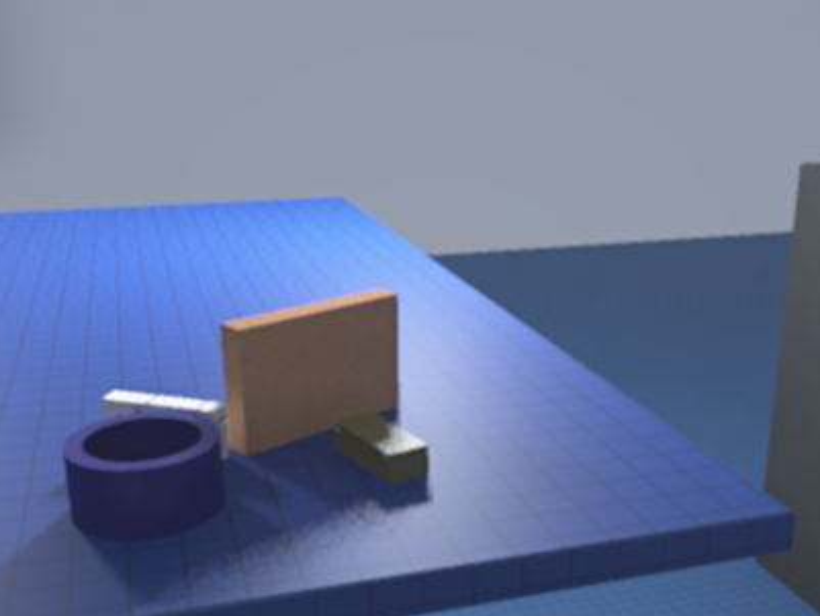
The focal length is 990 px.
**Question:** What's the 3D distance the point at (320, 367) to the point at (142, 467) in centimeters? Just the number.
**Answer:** 19.5

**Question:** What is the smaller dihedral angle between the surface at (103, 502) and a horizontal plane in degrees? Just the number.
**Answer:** 90

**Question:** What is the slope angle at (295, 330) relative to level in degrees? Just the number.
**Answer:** 89

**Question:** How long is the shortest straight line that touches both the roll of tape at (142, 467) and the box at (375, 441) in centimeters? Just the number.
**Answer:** 9.8

